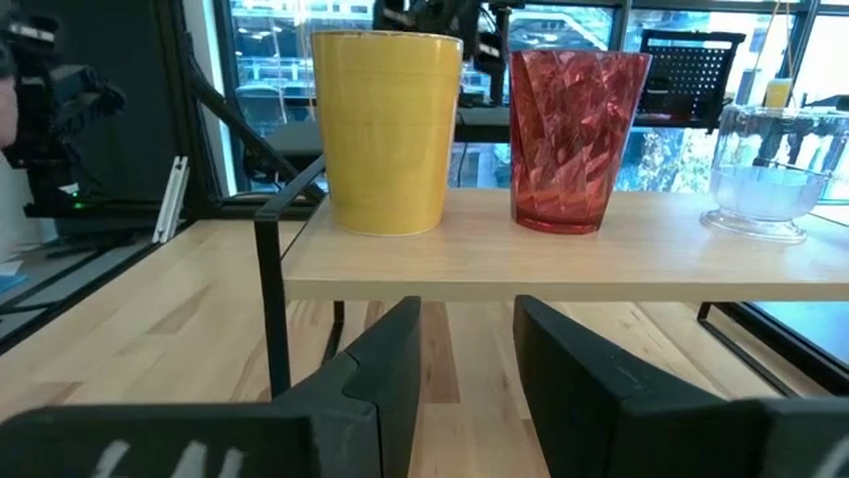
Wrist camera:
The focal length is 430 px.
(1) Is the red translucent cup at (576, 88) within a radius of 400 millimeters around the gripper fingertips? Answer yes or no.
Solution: yes
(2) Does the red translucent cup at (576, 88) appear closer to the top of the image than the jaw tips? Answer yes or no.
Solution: yes
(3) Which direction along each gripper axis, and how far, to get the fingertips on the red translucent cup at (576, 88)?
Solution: 77 millimeters right, then 50 millimeters up, then 180 millimeters forward
